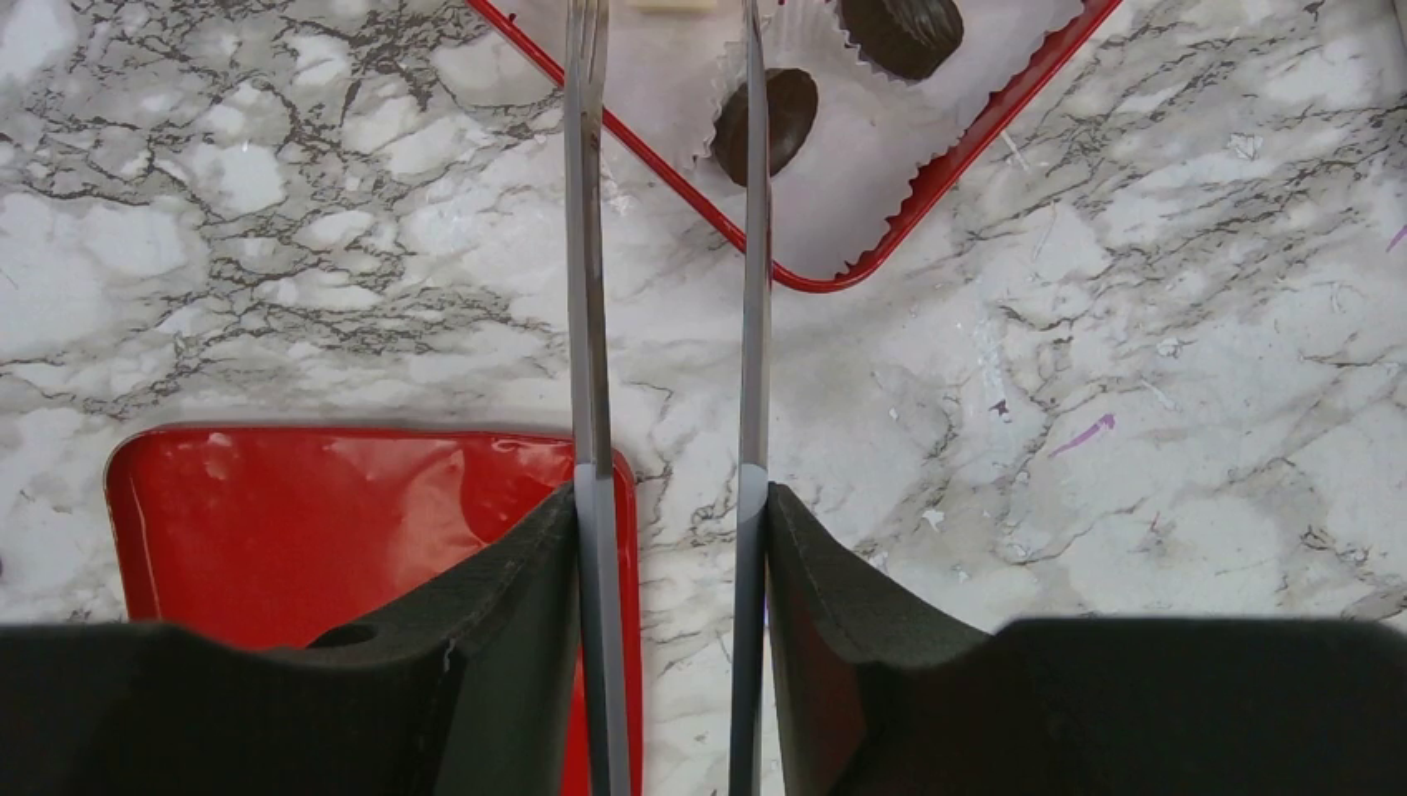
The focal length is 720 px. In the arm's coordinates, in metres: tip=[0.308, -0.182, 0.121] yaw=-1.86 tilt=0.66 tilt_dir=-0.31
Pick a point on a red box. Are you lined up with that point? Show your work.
Red box: pixel (934, 178)
Where the gripper would land, going straight down: (682, 395)
Offset right in the picture ≈ 0.080 m
Offset up in the picture ≈ 0.072 m
Picture right, in the arm's axes = (cos(yaw), sin(yaw)) = (cos(-1.86), sin(-1.86)) = (-0.285, -0.958)
Picture up, in the arm's axes = (-sin(yaw), cos(yaw)) = (0.958, -0.285)
Move = offset right × picture right + offset up × picture up = 0.080 × (-0.285, -0.958) + 0.072 × (0.958, -0.285) = (0.046, -0.097) m
New position = tip + move = (0.308, -0.182) + (0.046, -0.097) = (0.354, -0.279) m
Distance to move = √(0.046² + (-0.097)²) = 0.107 m
Lined up (within 0.02 m)? 0.107 ≥ 0.02, so no
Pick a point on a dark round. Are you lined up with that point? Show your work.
Dark round: pixel (906, 32)
Where the gripper would land, going straight down: (682, 395)
Offset right in the picture ≈ 0.065 m
Offset up in the picture ≈ 0.111 m
Picture right, in the arm's axes = (cos(yaw), sin(yaw)) = (cos(-1.86), sin(-1.86)) = (-0.285, -0.958)
Picture up, in the arm's axes = (-sin(yaw), cos(yaw)) = (0.958, -0.285)
Move = offset right × picture right + offset up × picture up = 0.065 × (-0.285, -0.958) + 0.111 × (0.958, -0.285) = (0.088, -0.094) m
New position = tip + move = (0.308, -0.182) + (0.088, -0.094) = (0.396, -0.276) m
Distance to move = √(0.088² + (-0.094)²) = 0.129 m
Lined up (within 0.02 m)? 0.129 ≥ 0.02, so no
